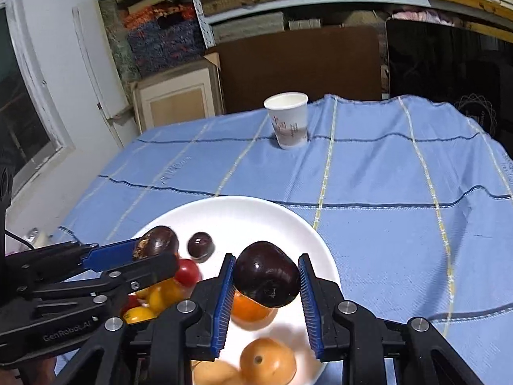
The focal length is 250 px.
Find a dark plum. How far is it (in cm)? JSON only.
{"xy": [266, 273], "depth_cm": 10.4}
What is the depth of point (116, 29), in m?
1.09
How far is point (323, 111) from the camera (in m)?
0.49
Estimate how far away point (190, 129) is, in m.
0.59
